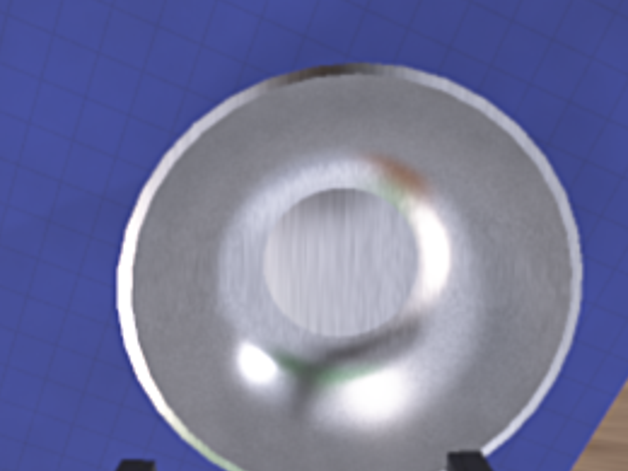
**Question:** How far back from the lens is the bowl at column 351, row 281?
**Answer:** Roughly 26.0 centimeters.

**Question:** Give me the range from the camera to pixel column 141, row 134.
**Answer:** Around 24.9 centimeters.

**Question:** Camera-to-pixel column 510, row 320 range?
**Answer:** It's roughly 24.1 centimeters from the lens.

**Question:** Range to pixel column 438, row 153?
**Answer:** Roughly 23.6 centimeters from the viewpoint.

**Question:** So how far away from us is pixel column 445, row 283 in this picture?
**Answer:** The camera is 25.9 centimeters from pixel column 445, row 283.

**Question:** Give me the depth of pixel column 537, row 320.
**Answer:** 23.1 centimeters.

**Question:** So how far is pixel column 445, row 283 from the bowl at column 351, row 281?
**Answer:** Best guess: 3.5 centimeters.

